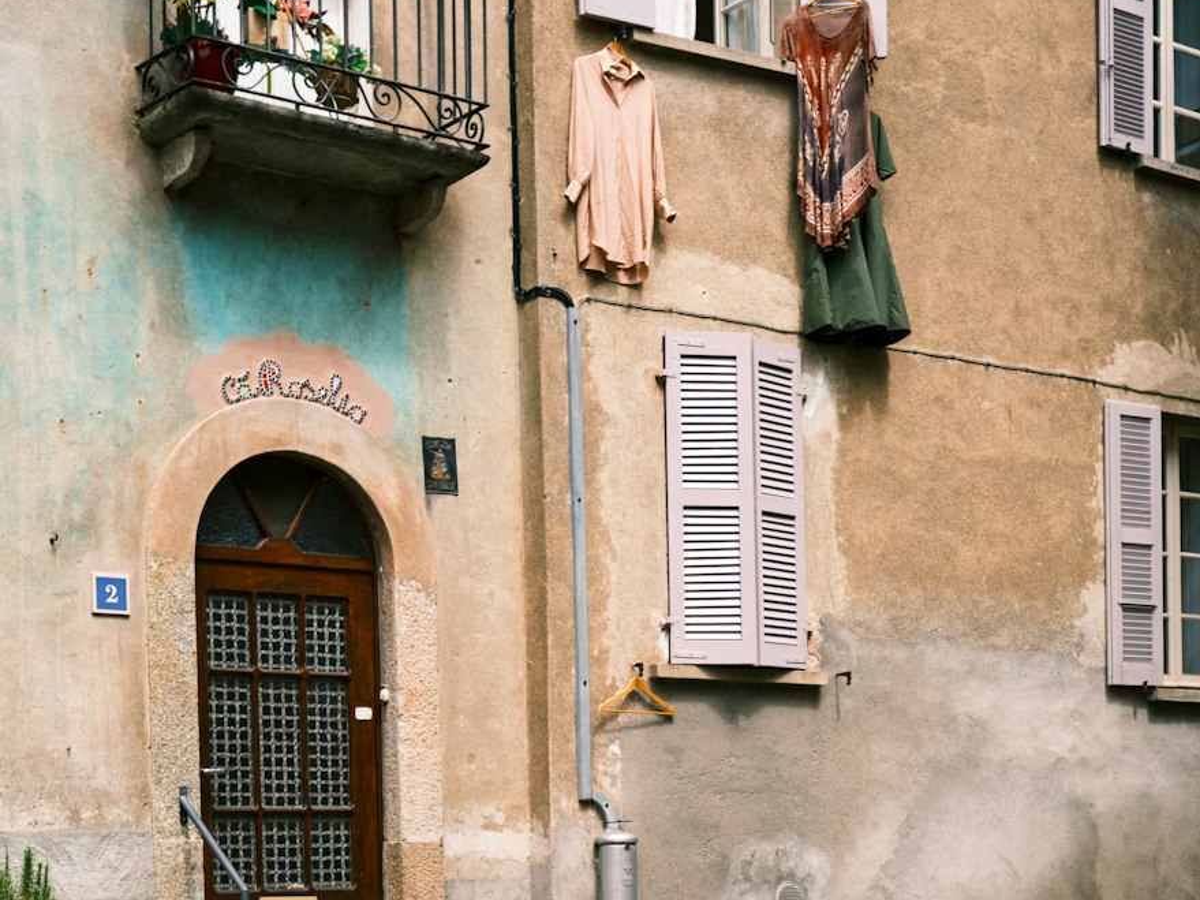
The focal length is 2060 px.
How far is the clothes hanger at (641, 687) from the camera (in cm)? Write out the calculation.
Edge pixels: (597, 709), (675, 710)
True size ≈ 34.7 cm
Size in the image = √((675 - 597)² + (710 - 709)²) = 78 px
Distance = focal length · true size / size in the image = 2060 · 34.7 / 78 = 916.4 cm
